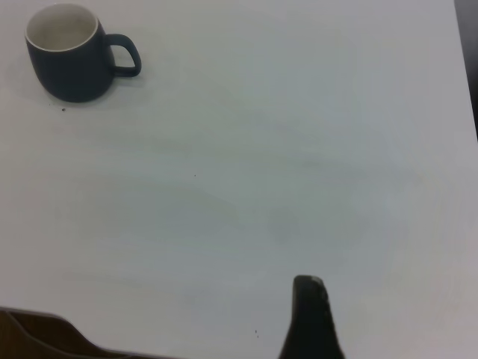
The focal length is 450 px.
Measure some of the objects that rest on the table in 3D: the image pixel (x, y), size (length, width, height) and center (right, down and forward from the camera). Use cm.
dark blue mug: [70, 54]; [11.6, 6.7, 9.6]; [-18.0, -14.6, 54.9] cm

